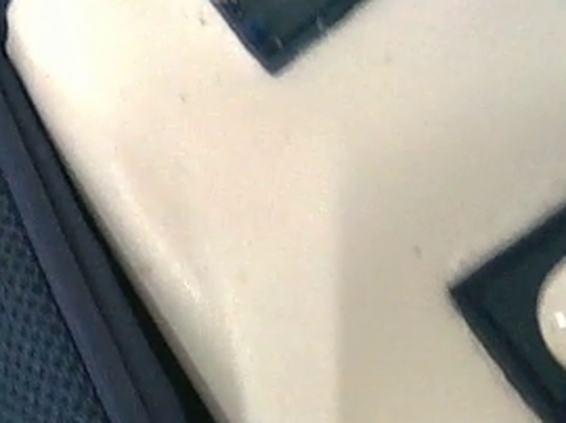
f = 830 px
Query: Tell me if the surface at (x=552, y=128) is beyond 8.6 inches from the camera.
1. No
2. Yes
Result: 1
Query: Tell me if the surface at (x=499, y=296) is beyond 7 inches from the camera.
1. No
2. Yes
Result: 1
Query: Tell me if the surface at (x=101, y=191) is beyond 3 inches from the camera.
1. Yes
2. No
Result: 1
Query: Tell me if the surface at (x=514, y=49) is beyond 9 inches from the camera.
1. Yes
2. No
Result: 2
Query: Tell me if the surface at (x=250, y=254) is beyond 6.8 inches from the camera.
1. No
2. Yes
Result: 1
